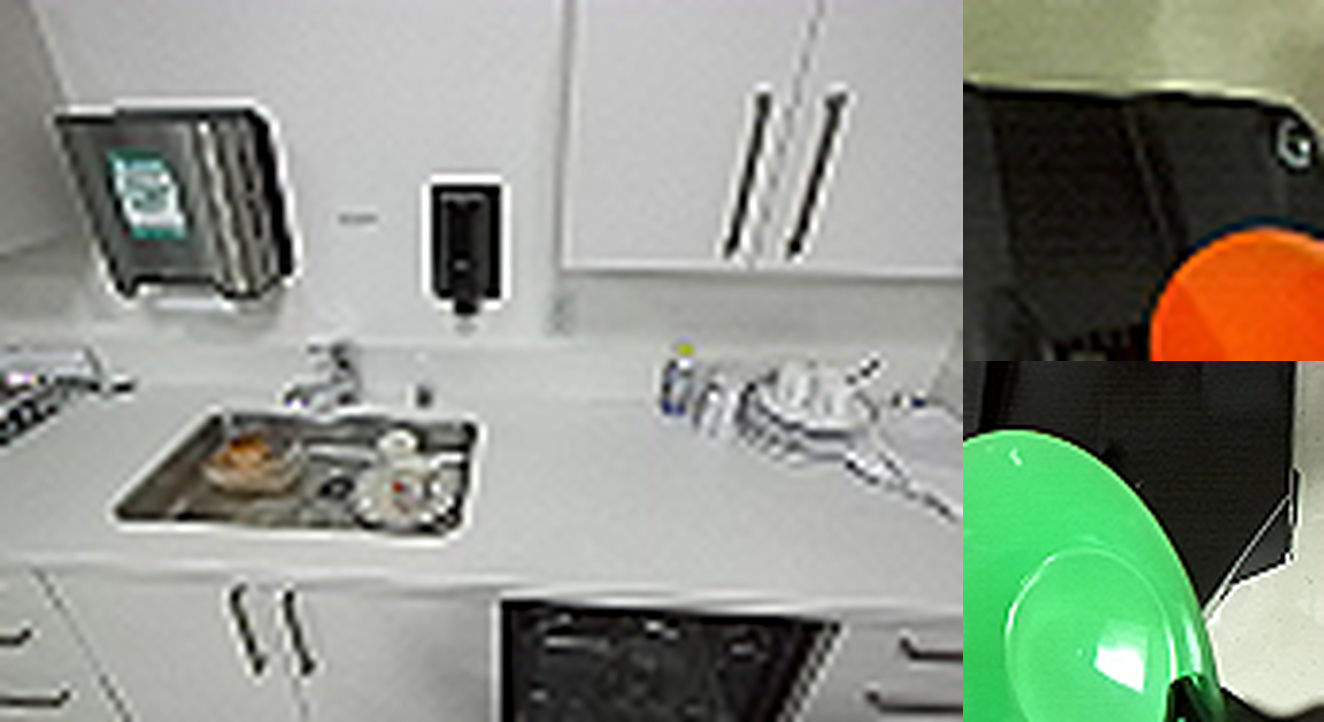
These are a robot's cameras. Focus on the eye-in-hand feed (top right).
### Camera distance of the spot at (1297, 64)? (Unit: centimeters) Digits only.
128.7

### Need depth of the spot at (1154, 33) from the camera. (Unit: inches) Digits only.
43.3

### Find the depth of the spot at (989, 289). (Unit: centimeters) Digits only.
52.6

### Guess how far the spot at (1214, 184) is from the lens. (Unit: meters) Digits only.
0.713

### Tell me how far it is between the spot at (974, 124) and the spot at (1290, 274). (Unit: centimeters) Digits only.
45.2

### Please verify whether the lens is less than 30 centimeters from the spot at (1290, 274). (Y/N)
Y

